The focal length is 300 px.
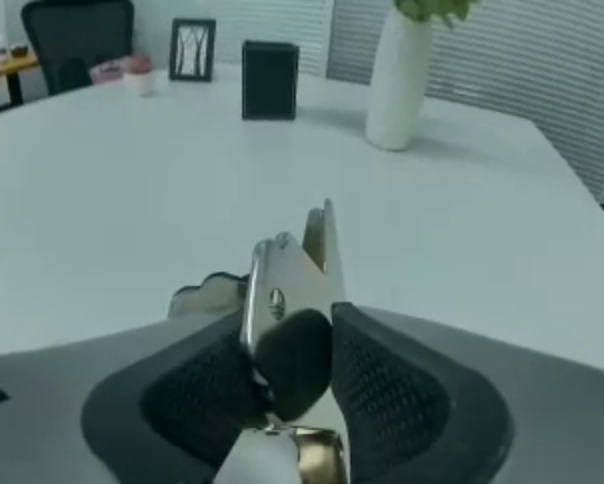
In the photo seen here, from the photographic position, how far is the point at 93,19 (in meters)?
0.901

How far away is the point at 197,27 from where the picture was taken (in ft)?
1.877

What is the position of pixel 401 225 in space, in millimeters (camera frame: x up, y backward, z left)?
(13, -268, -89)

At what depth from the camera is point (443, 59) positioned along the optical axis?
0.747 m

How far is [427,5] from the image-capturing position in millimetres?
254

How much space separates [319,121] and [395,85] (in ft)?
0.503

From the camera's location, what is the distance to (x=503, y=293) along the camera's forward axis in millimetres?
210

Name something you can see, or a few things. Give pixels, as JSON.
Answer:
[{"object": "metal clip", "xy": [283, 291]}]

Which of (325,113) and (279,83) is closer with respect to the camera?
(279,83)

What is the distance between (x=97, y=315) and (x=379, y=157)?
1.114ft

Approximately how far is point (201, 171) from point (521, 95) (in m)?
0.936

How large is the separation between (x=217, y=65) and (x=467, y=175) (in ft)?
2.612

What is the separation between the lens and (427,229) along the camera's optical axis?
265 millimetres

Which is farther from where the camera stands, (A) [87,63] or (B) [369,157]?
(A) [87,63]

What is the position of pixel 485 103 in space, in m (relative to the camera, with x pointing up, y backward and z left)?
(0.398, -0.776, -0.571)

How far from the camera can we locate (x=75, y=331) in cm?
16.3

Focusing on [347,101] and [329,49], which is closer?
[347,101]

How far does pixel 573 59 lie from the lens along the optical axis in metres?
0.586
